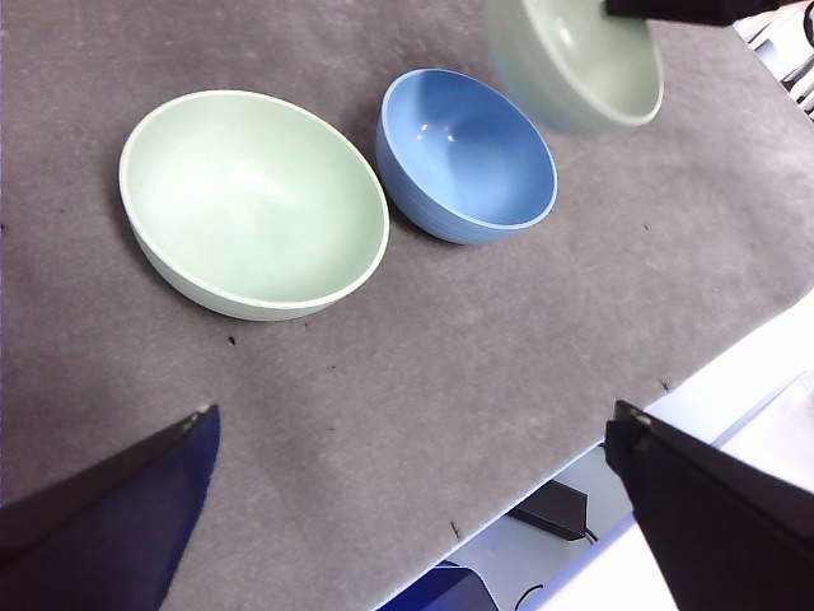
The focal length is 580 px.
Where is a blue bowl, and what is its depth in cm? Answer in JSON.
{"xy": [464, 162], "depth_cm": 45.8}
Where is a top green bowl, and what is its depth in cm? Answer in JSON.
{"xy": [256, 209], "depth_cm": 35.6}
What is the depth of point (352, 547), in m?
0.293
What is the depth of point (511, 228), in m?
0.373
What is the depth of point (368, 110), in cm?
45.5
